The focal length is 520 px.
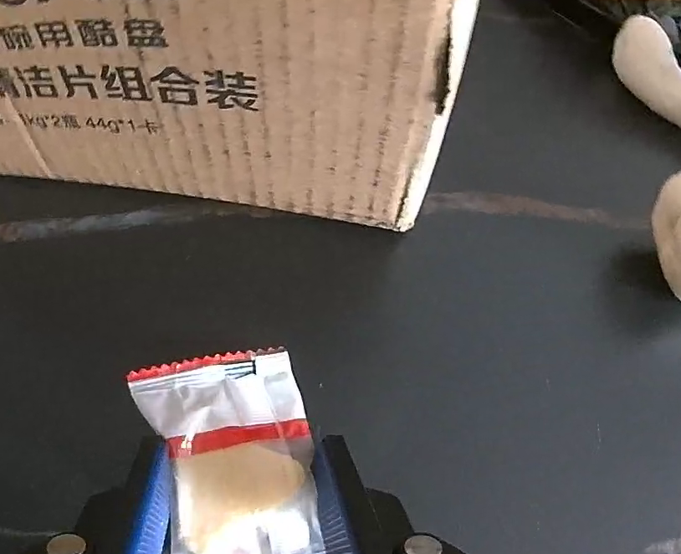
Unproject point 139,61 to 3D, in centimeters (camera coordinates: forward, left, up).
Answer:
(11.6, 4.9, 5.6)

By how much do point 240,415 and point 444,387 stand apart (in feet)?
0.20

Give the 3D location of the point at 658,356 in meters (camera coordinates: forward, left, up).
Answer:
(0.156, -0.114, -0.025)

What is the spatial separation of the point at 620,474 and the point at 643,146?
0.521ft

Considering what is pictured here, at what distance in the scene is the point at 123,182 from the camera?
165 mm

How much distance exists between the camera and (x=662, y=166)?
209 mm

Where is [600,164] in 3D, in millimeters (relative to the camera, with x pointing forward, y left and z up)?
(202, -115, 49)

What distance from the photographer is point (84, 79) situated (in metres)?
0.12

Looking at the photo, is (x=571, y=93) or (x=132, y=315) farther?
(x=571, y=93)

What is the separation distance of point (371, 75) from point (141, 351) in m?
0.10

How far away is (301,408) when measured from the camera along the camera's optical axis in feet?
0.41

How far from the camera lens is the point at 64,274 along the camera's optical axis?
15.2 cm

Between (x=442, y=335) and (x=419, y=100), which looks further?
(x=442, y=335)

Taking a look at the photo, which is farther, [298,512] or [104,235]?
[104,235]

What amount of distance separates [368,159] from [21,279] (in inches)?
4.71

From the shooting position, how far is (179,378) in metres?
0.12

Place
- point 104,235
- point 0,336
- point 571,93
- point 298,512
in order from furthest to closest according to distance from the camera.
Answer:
1. point 571,93
2. point 104,235
3. point 0,336
4. point 298,512

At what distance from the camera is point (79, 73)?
4.75 inches

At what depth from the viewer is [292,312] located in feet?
0.50

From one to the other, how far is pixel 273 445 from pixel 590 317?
0.11 m

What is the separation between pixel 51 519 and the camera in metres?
0.11

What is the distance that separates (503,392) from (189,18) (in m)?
0.13

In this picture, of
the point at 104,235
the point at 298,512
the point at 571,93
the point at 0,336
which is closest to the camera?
the point at 298,512
